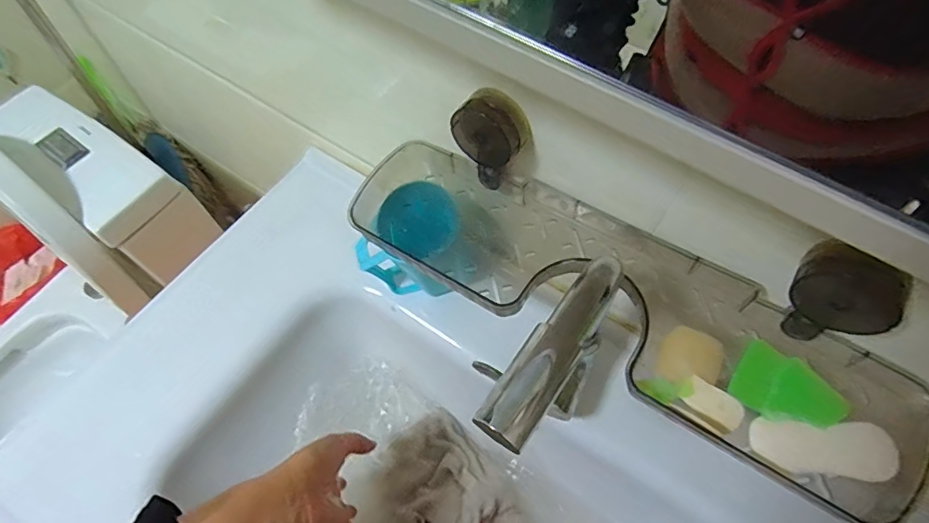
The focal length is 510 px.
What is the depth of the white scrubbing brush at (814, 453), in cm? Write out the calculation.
Edge pixels: (750, 446), (899, 454)
Actual span across the line of sight ≈ 9.8 cm
Span in pixels = √((899 - 750)² + (454 - 446)²) = 149 px
Depth = focal length × actual span / span in pixels = 510 × 9.8 / 149 = 33.5 cm
